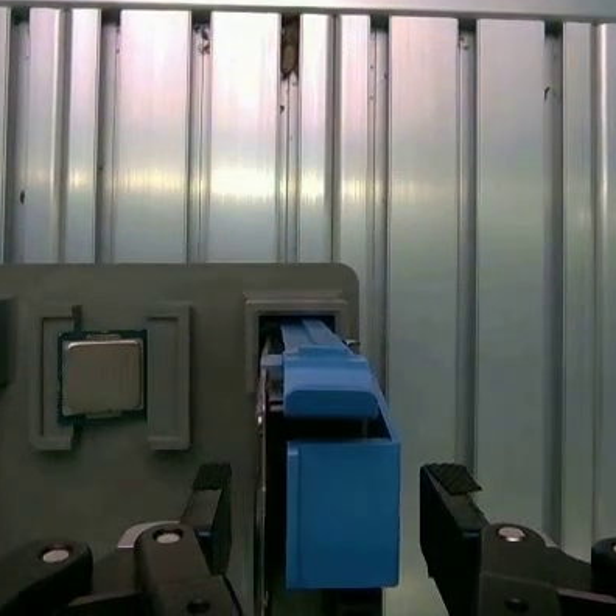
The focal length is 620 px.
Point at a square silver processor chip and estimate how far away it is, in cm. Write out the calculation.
Pixel: (103, 367)
Opposite edges: (100, 336), (103, 415)
Apparent size = √((103 - 100)² + (415 - 336)²) = 79 px
Actual size ≈ 3.2 cm
Depth = focal length · actual size / apparent size = 620 · 3.2 / 79 = 25.1 cm
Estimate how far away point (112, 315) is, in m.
0.260
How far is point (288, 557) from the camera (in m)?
0.109
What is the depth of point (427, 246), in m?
0.277
